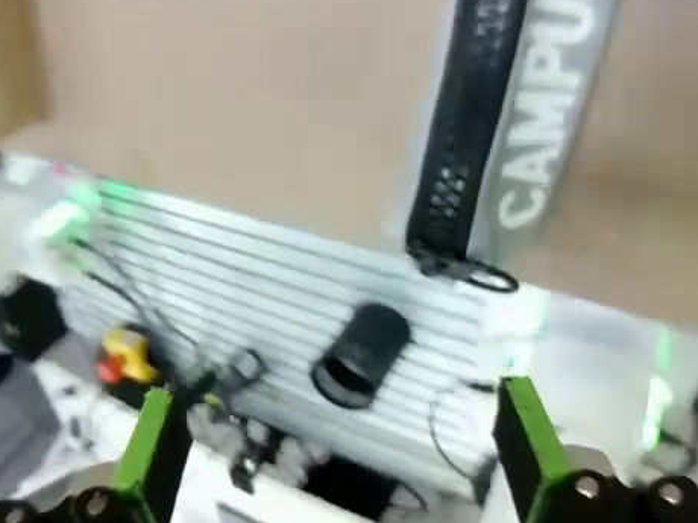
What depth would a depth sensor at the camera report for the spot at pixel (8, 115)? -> ~17.4 inches
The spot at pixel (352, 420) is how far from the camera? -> ~29.8 inches
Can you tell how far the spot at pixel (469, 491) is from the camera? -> ~28.6 inches
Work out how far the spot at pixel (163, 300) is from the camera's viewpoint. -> ~32.4 inches
